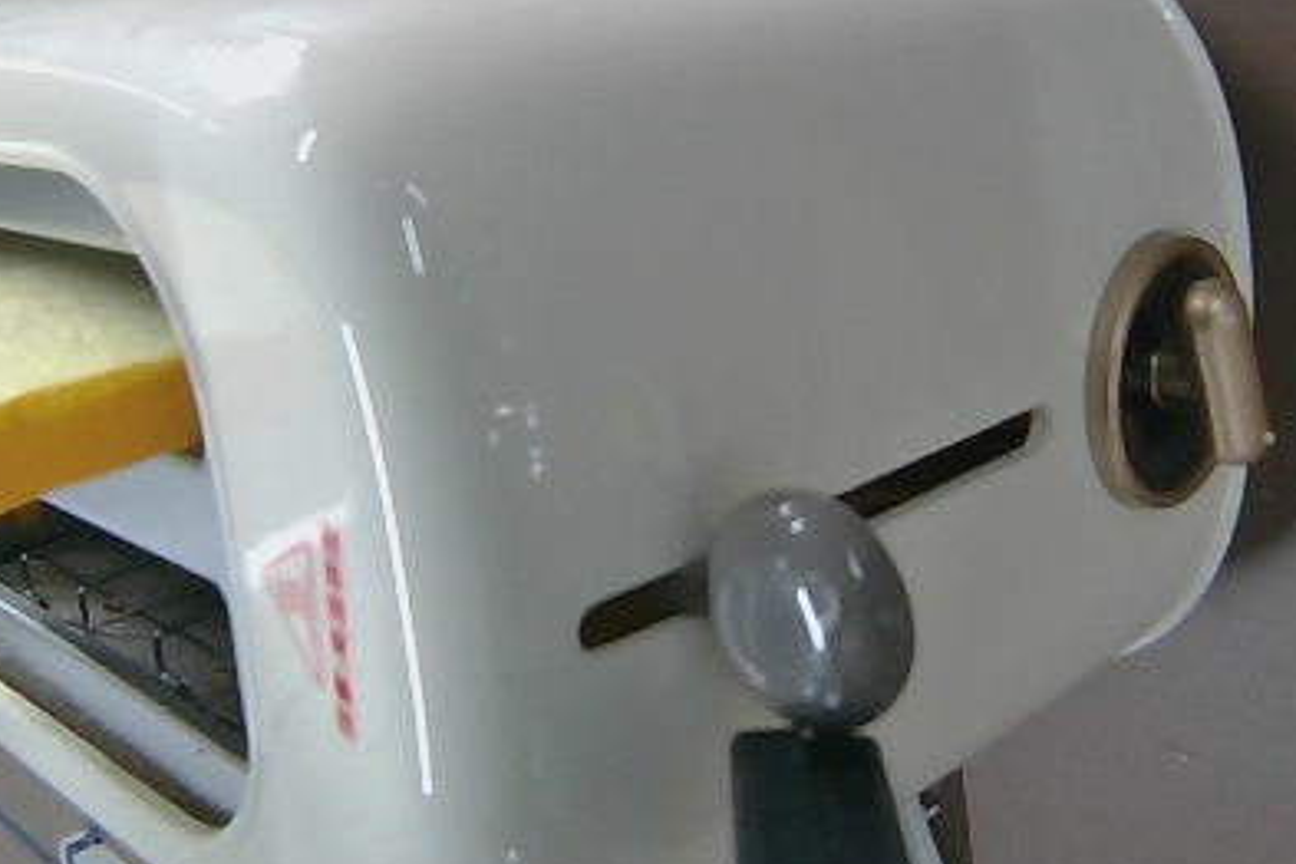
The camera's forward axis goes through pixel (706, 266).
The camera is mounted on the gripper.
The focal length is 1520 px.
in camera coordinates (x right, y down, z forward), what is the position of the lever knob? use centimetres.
(1.1, 3.4, 15.2)
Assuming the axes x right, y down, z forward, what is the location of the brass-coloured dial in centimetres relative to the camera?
(6.8, 2.1, 21.7)
